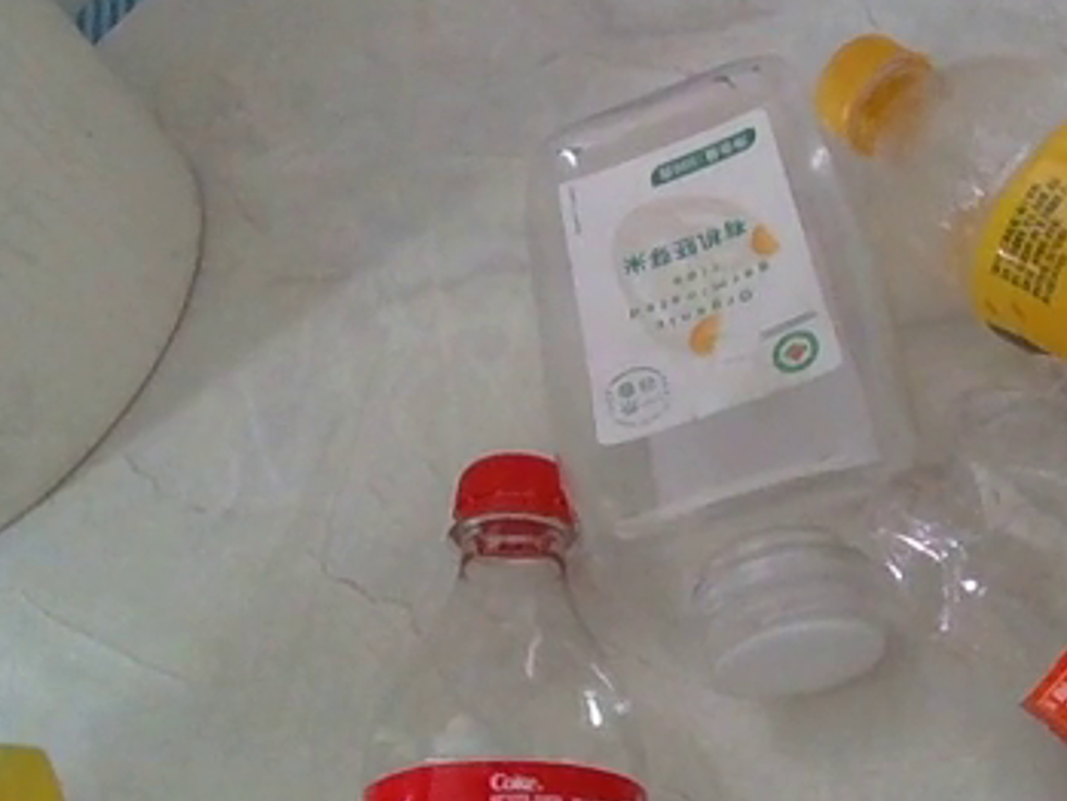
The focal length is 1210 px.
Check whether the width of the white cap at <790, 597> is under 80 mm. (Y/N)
Y

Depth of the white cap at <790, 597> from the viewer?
250 mm.

